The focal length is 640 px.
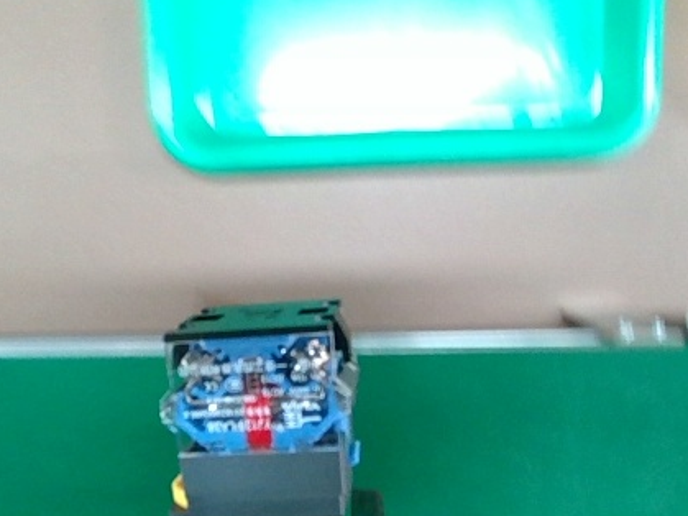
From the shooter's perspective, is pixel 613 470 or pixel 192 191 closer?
pixel 613 470

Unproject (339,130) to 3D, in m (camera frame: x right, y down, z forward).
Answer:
(-0.003, -0.068, 0.347)

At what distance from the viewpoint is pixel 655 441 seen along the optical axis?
0.951 feet

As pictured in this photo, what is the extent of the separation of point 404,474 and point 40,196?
0.25 metres

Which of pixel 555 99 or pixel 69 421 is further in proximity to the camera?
pixel 555 99

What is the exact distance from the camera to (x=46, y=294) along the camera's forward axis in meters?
0.36

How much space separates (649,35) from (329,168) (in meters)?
0.17

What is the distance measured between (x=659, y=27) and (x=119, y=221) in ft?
0.98

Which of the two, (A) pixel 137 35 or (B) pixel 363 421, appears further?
(A) pixel 137 35

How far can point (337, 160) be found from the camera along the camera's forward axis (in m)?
0.33

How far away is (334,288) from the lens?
358 mm

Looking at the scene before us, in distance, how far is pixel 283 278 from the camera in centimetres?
35.8

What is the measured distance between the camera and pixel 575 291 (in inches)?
13.92

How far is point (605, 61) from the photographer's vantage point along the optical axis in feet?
1.10

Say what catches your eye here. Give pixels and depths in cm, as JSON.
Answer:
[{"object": "long conveyor belt", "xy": [629, 475], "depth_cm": 29.2}, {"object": "green tray", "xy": [380, 112], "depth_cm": 34.5}, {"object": "button", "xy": [258, 423], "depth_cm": 12.0}]

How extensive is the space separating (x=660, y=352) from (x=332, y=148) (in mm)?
184

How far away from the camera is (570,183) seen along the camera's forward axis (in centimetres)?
34.7

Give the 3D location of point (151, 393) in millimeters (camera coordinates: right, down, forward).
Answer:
(-90, 64, 294)
